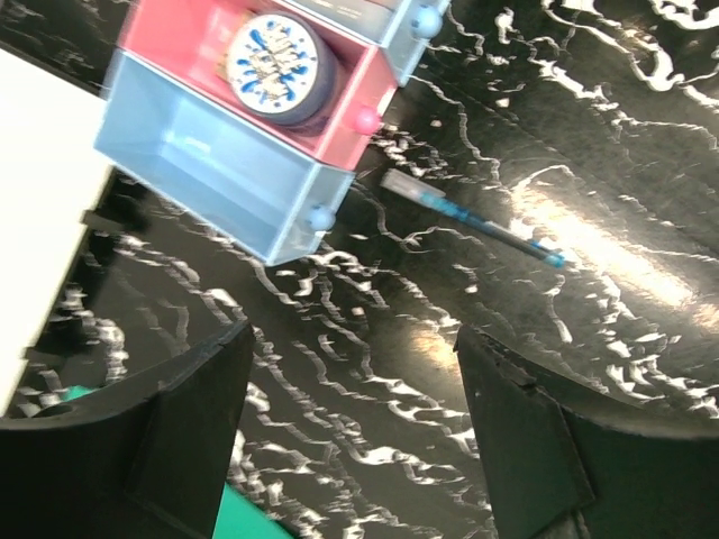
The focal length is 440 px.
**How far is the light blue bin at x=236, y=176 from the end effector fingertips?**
0.258 m

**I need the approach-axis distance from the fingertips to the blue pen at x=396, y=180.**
0.186 m

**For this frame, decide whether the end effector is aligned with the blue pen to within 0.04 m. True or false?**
false

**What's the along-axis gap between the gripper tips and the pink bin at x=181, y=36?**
0.275 m

